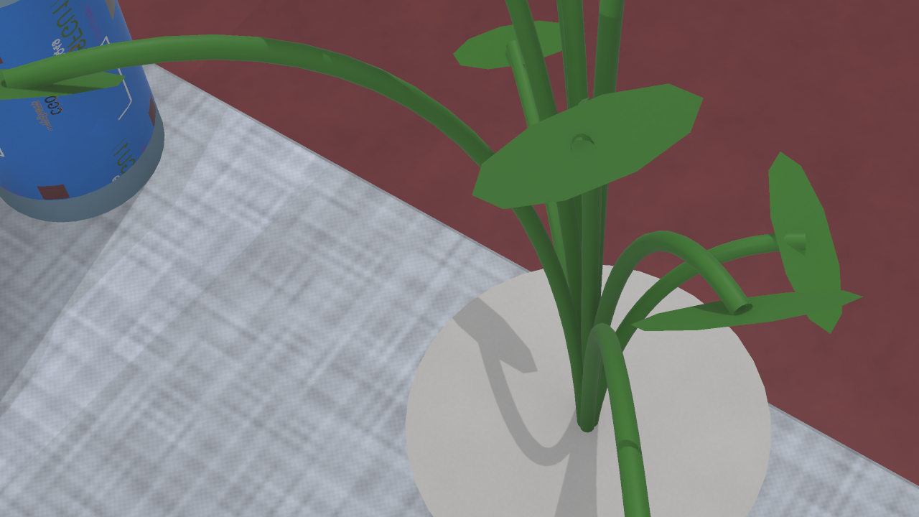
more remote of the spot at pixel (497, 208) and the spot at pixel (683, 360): The spot at pixel (497, 208).
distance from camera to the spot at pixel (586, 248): 13.0 inches.
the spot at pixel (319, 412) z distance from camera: 20.8 inches.
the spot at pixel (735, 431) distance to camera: 16.5 inches.
